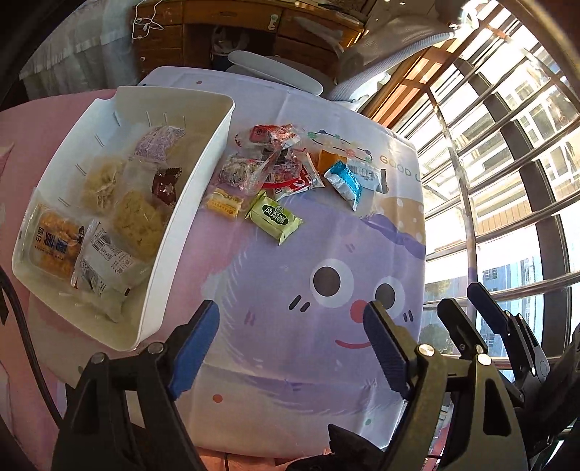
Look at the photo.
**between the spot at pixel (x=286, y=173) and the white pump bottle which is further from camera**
No white pump bottle visible.

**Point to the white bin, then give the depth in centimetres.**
(x=174, y=232), 20.2 cm

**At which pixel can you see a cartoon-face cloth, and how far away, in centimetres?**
(x=326, y=326), 28.2 cm

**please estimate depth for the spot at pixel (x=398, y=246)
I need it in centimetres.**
34.6 cm.

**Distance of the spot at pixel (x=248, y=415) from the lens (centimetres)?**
22.5 cm.

